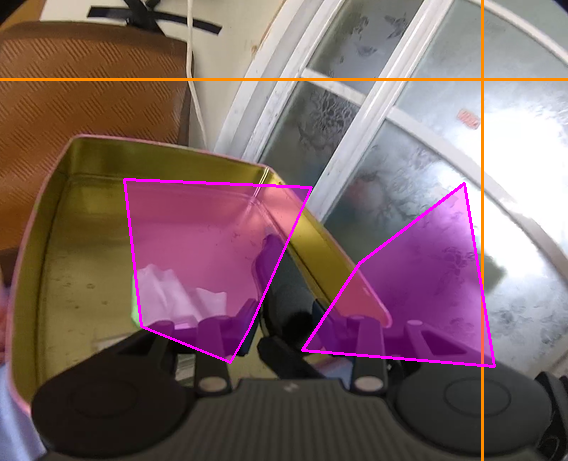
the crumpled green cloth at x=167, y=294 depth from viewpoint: 20.4 cm
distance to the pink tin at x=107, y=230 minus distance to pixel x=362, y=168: -15.2 cm
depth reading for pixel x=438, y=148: 31.0 cm
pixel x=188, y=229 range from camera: 30.5 cm
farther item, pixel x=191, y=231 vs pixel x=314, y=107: pixel x=314, y=107
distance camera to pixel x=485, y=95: 24.9 cm
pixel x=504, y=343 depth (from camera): 29.9 cm
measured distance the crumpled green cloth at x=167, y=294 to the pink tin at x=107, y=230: 11.5 cm
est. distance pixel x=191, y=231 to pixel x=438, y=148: 34.8 cm
